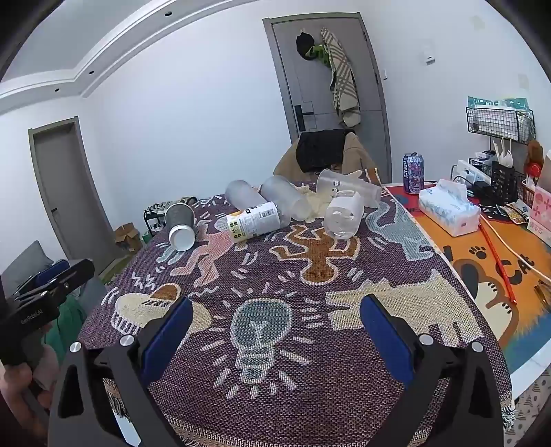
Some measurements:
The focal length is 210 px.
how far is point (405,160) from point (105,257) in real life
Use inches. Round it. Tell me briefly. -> Around 123 inches, point to point.
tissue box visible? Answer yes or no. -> yes
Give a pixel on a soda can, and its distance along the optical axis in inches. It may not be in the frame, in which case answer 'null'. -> (413,171), 18 inches
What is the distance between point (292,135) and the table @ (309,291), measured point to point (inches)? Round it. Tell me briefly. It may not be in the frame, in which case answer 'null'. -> Somewhere around 66 inches.
